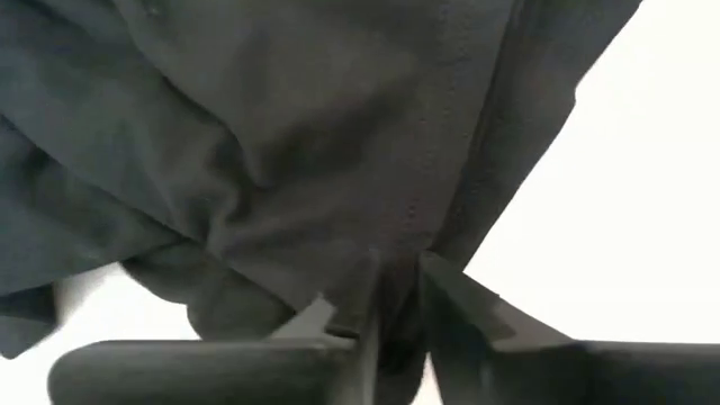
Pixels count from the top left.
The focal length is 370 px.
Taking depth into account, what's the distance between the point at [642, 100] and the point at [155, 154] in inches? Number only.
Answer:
7.7
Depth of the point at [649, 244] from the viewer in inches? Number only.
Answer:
5.2
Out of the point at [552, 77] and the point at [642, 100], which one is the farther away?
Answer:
point at [642, 100]
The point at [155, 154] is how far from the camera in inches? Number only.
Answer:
5.4
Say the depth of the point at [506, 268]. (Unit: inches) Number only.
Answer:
5.5
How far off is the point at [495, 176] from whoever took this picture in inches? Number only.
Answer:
5.0
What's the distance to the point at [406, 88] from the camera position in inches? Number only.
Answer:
5.0
